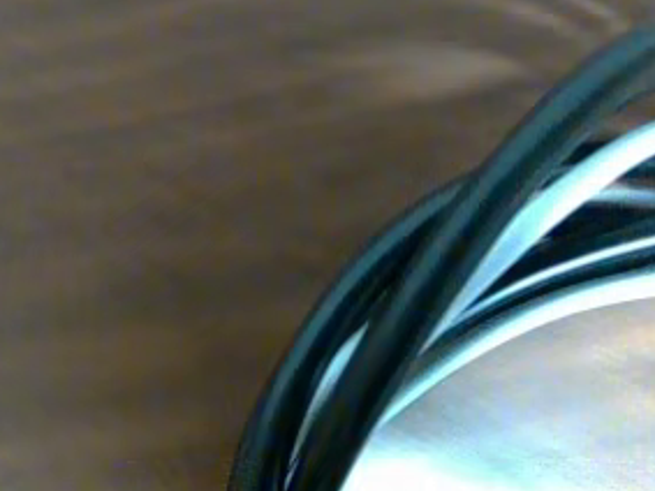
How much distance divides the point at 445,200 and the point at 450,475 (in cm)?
3.9

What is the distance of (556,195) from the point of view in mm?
97

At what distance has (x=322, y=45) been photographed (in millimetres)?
94

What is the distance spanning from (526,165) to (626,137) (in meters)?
0.015

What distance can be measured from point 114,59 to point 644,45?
64 mm

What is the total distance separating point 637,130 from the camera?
0.100 metres

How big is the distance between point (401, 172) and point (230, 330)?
0.097 ft

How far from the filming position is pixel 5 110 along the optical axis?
3.55 inches

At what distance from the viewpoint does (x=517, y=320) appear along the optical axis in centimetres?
10.1

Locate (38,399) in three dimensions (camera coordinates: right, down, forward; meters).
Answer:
(-0.038, 0.020, 0.094)

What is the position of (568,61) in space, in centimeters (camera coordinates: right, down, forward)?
(3.0, -2.3, 9.7)

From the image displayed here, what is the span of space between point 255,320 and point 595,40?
55 mm

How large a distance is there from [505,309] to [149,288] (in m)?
0.046

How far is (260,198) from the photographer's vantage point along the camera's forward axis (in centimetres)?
9.5

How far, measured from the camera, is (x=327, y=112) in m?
0.095

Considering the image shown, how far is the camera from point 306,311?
0.097 meters

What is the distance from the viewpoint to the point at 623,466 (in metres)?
0.110

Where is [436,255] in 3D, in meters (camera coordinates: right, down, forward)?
(0.013, 0.001, 0.092)
